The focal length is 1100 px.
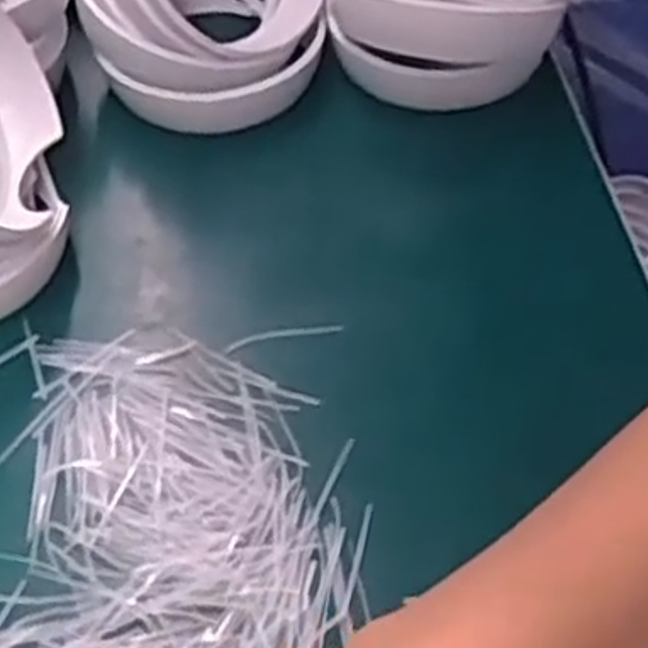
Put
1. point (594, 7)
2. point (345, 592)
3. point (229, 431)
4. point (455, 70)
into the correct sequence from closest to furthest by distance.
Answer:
point (345, 592) < point (229, 431) < point (455, 70) < point (594, 7)

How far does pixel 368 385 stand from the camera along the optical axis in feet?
1.487

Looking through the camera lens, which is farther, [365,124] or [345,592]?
[365,124]

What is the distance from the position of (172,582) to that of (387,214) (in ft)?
0.689

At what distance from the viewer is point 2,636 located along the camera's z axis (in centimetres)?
37.7

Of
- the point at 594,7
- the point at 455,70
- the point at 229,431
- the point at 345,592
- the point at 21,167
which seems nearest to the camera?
the point at 345,592

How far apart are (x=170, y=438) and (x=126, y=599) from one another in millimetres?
70

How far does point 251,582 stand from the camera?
15.23 inches

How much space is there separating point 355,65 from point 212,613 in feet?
0.991

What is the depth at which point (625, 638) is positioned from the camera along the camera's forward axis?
279 mm

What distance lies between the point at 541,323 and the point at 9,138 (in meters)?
0.248

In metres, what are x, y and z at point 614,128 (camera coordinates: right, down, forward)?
(0.265, -0.177, 1.027)

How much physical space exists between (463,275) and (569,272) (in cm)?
4.6

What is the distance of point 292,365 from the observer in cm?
45.7

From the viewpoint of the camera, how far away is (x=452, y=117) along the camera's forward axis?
1.874 ft

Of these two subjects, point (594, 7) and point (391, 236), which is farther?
point (594, 7)

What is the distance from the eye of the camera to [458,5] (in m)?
0.514

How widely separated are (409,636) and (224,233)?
0.296m

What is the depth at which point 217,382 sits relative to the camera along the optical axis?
45.1cm

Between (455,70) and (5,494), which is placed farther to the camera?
(455,70)

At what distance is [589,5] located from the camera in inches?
36.91

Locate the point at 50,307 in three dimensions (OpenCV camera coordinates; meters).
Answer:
(-0.120, -0.007, 0.479)

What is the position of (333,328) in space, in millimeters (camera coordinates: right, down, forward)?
(4, 2, 471)
